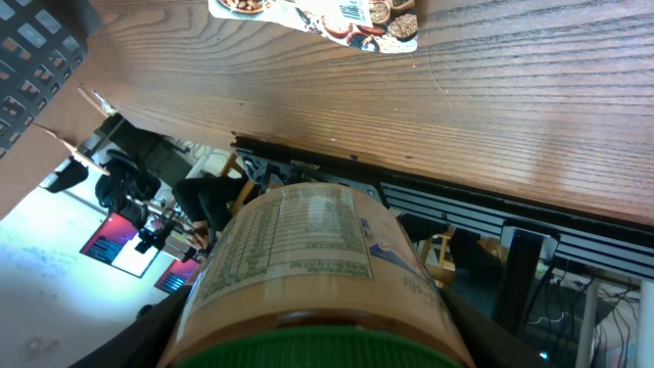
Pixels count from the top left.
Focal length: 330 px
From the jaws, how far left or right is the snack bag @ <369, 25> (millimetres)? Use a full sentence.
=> The side-to-side move that centers the gripper on the snack bag @ <369, 25> is 26 mm to the right.
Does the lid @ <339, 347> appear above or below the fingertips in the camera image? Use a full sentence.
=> In the camera image, the lid @ <339, 347> is below the fingertips.
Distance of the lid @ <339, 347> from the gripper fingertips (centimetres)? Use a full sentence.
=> The lid @ <339, 347> is located 4.1 cm from the end effector's fingertips.
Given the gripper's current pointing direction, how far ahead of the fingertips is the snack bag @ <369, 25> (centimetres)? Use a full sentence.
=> Measured along the approach axis, the fingertips are short of the snack bag @ <369, 25> by 14.7 cm.
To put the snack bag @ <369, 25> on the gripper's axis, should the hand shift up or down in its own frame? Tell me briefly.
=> Move up.
